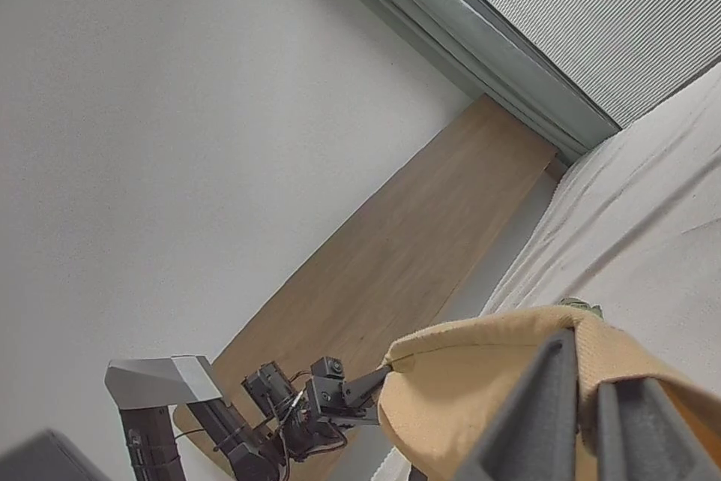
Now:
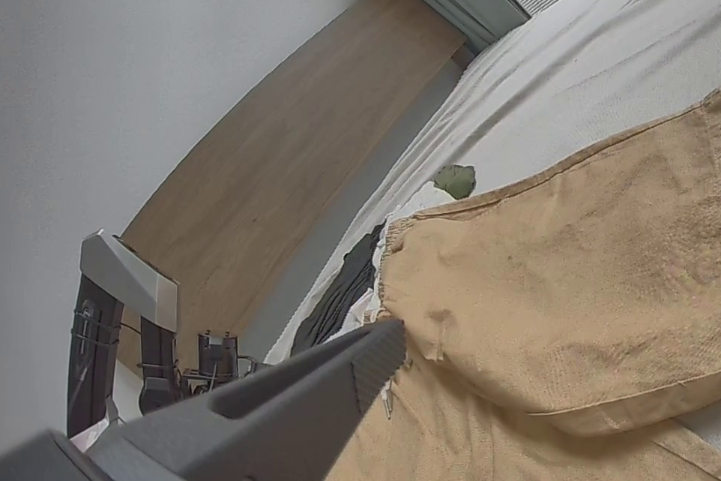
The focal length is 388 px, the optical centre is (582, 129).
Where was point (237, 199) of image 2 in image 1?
[344, 319]
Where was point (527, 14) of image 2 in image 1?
[617, 125]
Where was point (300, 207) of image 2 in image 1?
[406, 326]
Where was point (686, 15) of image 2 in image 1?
out of view
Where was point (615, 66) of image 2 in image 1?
out of view
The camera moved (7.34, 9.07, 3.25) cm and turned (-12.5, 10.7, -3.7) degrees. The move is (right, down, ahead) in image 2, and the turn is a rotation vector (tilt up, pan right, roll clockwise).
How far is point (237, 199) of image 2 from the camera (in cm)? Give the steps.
Same point in image 1: (344, 319)
Lens distortion: too large to triangulate
Estimated depth ≈ 79.7 cm
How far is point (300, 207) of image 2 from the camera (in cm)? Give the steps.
Same point in image 1: (406, 326)
Lens distortion: too large to triangulate
Estimated depth ≈ 91.1 cm
